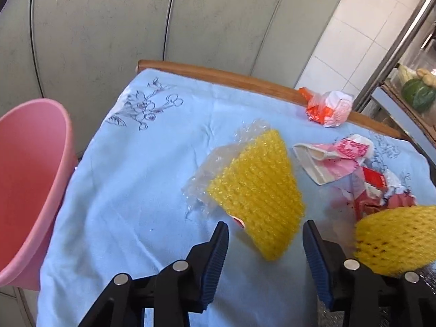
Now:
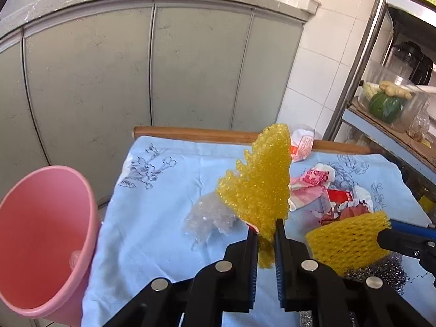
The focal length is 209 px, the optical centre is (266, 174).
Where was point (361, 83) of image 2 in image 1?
[398, 65]
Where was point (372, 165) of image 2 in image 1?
[403, 152]
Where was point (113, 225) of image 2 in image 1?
[88, 171]
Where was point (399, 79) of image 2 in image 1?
[435, 72]
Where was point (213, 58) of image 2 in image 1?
[241, 9]
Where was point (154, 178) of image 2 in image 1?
[152, 117]
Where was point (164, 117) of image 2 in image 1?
[177, 62]
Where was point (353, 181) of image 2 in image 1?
[384, 164]
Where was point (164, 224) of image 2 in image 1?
[154, 177]
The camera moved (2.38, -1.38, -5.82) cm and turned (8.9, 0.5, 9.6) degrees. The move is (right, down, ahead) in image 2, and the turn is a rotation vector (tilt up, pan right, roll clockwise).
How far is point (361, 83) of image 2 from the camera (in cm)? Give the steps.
In image 1: (398, 65)
Lens distortion: too large to triangulate
Estimated depth ≈ 55.5 cm
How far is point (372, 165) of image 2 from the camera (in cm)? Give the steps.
In image 1: (403, 152)
Lens distortion: too large to triangulate
Estimated depth ≈ 38.3 cm
